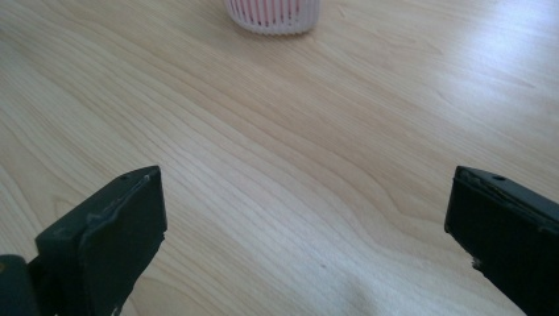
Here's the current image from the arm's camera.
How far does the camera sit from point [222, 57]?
25.3 centimeters
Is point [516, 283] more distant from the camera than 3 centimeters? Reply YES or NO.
YES
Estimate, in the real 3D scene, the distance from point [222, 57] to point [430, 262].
22.0 centimeters
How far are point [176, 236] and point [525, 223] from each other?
15.4 centimeters
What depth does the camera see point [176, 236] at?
16.3 centimeters
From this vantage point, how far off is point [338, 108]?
21.4 centimeters
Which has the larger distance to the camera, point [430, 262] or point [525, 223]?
Point [430, 262]
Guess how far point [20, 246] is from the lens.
16.2 centimeters
